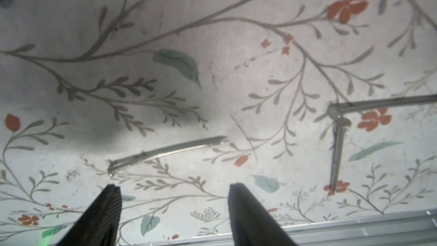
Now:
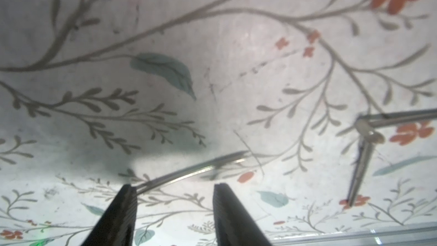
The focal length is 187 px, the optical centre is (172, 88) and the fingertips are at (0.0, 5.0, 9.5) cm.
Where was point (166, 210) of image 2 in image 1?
[172, 194]
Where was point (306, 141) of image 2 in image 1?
[290, 126]
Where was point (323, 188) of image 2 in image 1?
[308, 173]
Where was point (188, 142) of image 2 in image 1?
[194, 126]
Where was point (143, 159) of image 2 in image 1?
[156, 141]
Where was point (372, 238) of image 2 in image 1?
[359, 229]
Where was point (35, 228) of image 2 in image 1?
[52, 213]
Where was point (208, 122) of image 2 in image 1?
[210, 108]
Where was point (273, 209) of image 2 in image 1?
[266, 194]
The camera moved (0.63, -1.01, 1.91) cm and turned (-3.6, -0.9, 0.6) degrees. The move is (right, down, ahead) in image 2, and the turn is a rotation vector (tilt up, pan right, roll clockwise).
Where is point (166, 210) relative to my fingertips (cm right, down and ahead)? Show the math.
In image 1: (172, 194)
Lens distortion: small
With the camera's turn undone = (172, 194) rotated by (3.6, 0.9, -0.6) degrees = (176, 179)
Shift in y = 179 - 210 = -31 px
Pixels from centre = 179 - 88 = 91 px
Depth = (focal length · move down - pixels from centre · move ahead) / shift = (187 · (-1.01) - 91 · 1.91) / (-31) = (-188.87 - 173.81) / (-31) = -362.68 / (-31) = 11.7 cm
Right of the camera ≈ -0.4 cm
Down from the camera ≈ 7.2 cm
From the fingertips = (right, down, depth) - fingertips = (-0.4, 7.2, 11.7) - (0.0, 5.0, 9.5) = (-0.4, 2.2, 2.2) cm
Between the fingers? no
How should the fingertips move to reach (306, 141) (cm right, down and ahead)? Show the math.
In image 1: (290, 126)
Lens distortion: small
With the camera's turn undone = (290, 126) rotated by (3.6, 0.9, -0.6) degrees = (293, 113)
Shift in y = 113 - 141 = -28 px
Pixels from centre = 113 - 88 = 25 px
Depth = (focal length · move down - pixels from centre · move ahead) / shift = (187 · (-1.01) - 25 · 1.91) / (-28) = (-188.87 - 47.75) / (-28) = -236.62 / (-28) = 8.5 cm
Right of the camera ≈ 6.1 cm
Down from the camera ≈ 2.2 cm
From the fingertips = (right, down, depth) - fingertips = (6.1, 2.2, 8.5) - (0.0, 5.0, 9.5) = (6.1, -2.8, -1.0) cm
Between the fingers? no
